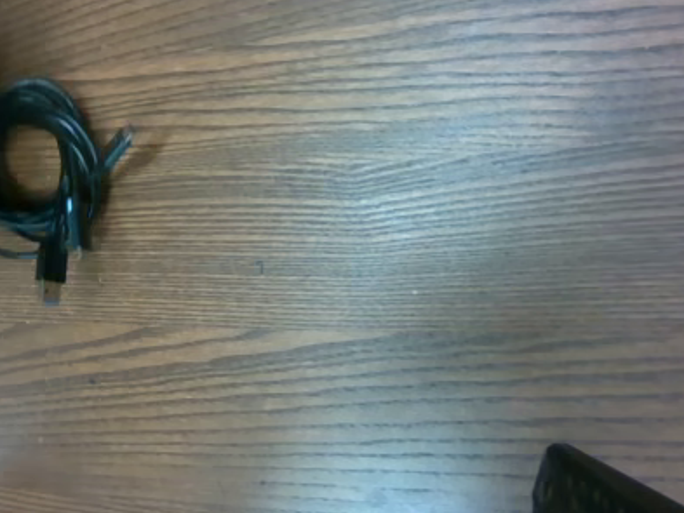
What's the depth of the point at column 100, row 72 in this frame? 13.2 in
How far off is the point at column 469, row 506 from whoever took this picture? 12.1 in
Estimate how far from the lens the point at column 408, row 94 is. 11.8 in
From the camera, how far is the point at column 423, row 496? 12.3 in
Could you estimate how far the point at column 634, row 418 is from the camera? 11.3 in
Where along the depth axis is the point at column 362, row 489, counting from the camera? 12.6 in
